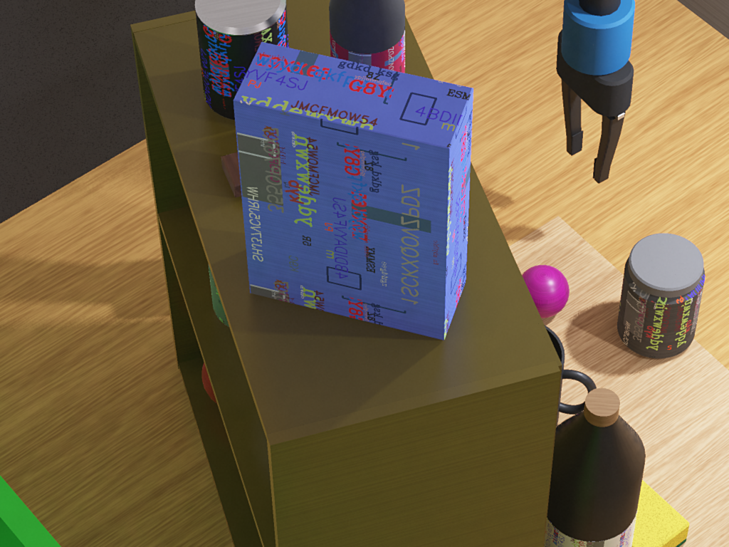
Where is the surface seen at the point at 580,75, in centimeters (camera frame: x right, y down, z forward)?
(21.7, -19.9, 213.8)

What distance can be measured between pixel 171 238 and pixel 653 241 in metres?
0.509

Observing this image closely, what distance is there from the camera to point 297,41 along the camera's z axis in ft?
6.068

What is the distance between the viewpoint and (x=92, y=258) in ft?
7.681

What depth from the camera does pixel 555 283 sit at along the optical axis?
2.244 m

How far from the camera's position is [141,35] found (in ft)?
6.090

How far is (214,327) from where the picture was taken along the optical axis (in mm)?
1960

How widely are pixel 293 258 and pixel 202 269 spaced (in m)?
0.393

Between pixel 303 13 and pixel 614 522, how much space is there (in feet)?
1.741

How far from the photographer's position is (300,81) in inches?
59.59

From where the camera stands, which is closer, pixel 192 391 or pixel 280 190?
pixel 280 190

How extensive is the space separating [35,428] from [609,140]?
0.661m

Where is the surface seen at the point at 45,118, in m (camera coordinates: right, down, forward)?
(-0.502, -0.244, 3.360)

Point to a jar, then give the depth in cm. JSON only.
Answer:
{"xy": [661, 295], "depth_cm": 216.2}

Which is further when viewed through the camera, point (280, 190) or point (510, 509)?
point (510, 509)

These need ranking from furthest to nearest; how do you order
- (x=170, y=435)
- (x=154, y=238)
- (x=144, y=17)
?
1. (x=144, y=17)
2. (x=154, y=238)
3. (x=170, y=435)

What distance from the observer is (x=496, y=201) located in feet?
7.829

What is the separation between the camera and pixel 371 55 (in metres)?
1.680

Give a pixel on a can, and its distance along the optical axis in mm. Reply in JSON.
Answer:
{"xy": [234, 43], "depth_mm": 1714}
